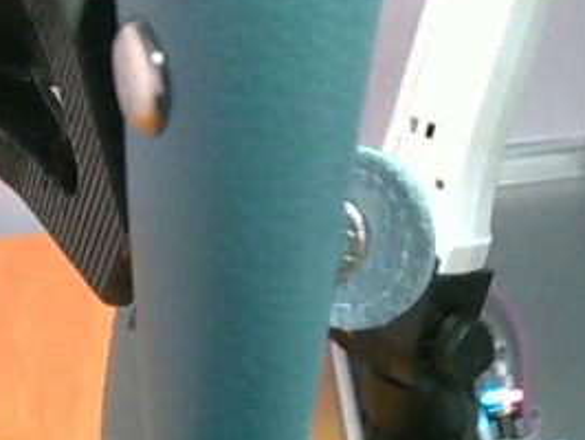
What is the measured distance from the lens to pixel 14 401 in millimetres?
590

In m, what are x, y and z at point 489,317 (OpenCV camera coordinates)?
(0.137, 0.068, 0.621)

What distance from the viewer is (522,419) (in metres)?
0.548

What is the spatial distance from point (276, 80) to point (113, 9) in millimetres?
63

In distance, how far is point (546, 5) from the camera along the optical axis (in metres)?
0.413

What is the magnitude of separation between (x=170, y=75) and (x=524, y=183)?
73.7cm

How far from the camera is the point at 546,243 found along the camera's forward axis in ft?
2.264

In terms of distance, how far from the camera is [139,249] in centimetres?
6.1

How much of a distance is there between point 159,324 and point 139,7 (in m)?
0.023

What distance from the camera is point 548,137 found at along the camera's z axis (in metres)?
0.803

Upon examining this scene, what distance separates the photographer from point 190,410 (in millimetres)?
64

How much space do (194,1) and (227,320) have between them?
0.073ft

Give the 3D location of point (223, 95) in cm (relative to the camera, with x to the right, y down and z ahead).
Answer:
(-0.4, -0.7, 5.1)

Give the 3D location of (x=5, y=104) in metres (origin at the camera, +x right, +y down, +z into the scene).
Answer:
(-0.047, -0.019, 0.138)

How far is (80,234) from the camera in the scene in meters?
0.113

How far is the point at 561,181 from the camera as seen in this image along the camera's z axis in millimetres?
756
